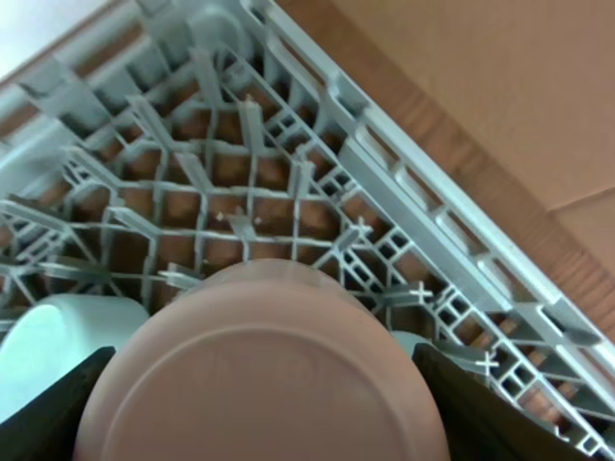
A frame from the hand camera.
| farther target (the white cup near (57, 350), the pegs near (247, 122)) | The pegs. |
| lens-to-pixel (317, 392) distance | 72 mm. |
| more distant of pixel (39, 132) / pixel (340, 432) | Pixel (39, 132). |
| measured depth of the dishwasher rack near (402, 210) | 311 mm. |
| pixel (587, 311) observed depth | 357 mm. |
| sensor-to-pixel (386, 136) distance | 266 mm. |
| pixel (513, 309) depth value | 297 mm. |
